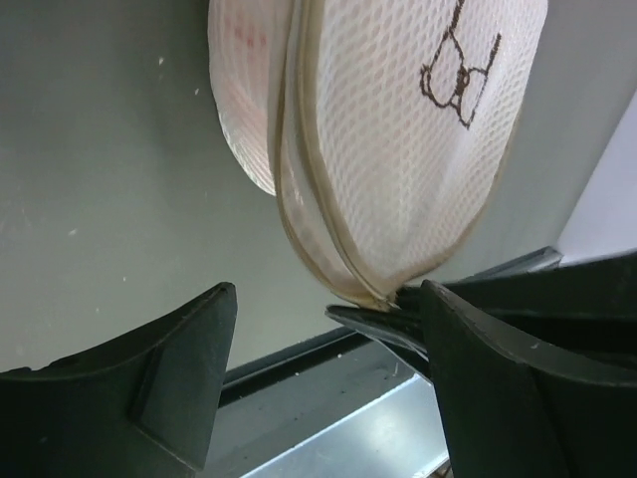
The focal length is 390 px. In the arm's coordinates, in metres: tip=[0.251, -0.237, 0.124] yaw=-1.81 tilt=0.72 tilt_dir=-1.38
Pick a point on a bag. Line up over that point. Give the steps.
Bag: at (398, 149)
Where the gripper would land: (207, 189)
Gap right in the image: about 0.033 m
Gap up in the image: about 0.048 m
Image right, in the arm's axes = (cos(yaw), sin(yaw)) = (cos(-1.81), sin(-1.81)) = (-0.237, -0.972)
Image up, in the arm's axes = (-sin(yaw), cos(yaw)) = (0.972, -0.237)
Move = gap right * image right + gap up * image up = 0.033 * (-0.237, -0.972) + 0.048 * (0.972, -0.237) = (0.039, -0.043) m
New position = tip + move = (0.251, -0.237) + (0.039, -0.043) = (0.290, -0.280) m
Length of the move = sqrt(0.039^2 + (-0.043)^2) = 0.058 m
Lined up before the move (within 0.02 m)? 0.058 >= 0.02, so no
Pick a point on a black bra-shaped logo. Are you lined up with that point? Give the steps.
Black bra-shaped logo: at (453, 81)
Where the gripper would land: (207, 189)
Gap right in the image: about 0.061 m
Gap up in the image: about 0.067 m
Image right, in the arm's axes = (cos(yaw), sin(yaw)) = (cos(-1.81), sin(-1.81)) = (-0.237, -0.972)
Image up, in the arm's axes = (-sin(yaw), cos(yaw)) = (0.972, -0.237)
Move = gap right * image right + gap up * image up = 0.061 * (-0.237, -0.972) + 0.067 * (0.972, -0.237) = (0.051, -0.075) m
New position = tip + move = (0.251, -0.237) + (0.051, -0.075) = (0.302, -0.312) m
Length of the move = sqrt(0.051^2 + (-0.075)^2) = 0.091 m
Lined up (within 0.02 m)? 0.091 >= 0.02, so no
